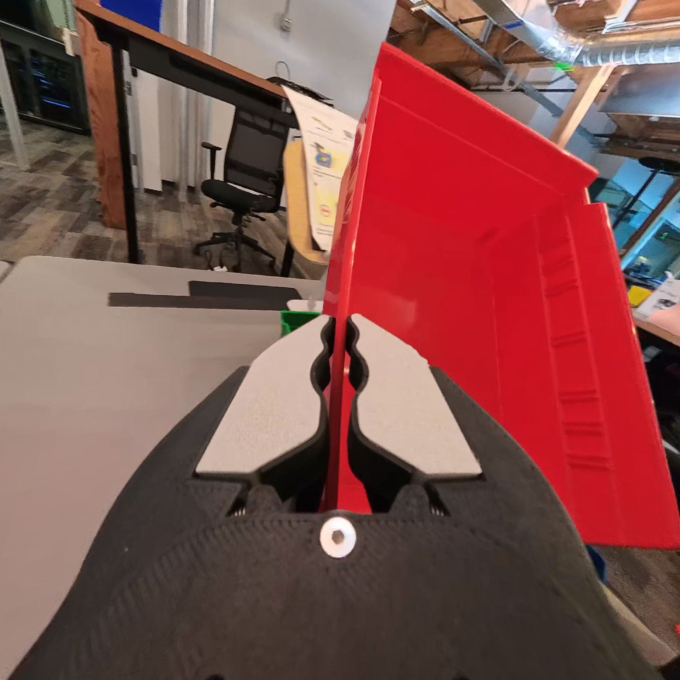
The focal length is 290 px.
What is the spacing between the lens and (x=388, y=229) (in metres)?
0.267

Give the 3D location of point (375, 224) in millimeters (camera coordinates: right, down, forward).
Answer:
(33, -107, 263)

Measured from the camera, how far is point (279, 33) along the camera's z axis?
340.4 centimetres

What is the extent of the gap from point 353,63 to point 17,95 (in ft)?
15.627

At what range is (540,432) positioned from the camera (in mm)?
228

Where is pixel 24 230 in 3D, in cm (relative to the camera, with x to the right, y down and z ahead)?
(-209.4, -72.8, 189.4)

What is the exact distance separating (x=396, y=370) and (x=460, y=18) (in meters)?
6.180

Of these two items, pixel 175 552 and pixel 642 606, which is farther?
pixel 642 606

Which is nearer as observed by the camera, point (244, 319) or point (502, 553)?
point (502, 553)

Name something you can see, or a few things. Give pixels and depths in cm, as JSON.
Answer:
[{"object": "empty red plastic bin", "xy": [460, 294], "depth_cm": 27.6}, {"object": "wooden desk", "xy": [184, 55], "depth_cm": 118.3}, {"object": "black office chair", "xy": [246, 187], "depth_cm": 244.0}, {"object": "grey table", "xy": [92, 368], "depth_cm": 37.7}]

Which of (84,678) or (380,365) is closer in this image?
(84,678)

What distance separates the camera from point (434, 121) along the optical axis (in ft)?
0.730

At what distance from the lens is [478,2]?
2.874m

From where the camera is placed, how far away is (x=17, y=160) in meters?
2.743

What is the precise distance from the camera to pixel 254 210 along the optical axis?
223.1cm

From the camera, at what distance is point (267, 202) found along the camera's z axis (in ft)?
7.552

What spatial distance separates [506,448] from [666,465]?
0.644ft

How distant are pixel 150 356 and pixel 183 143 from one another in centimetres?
424.8
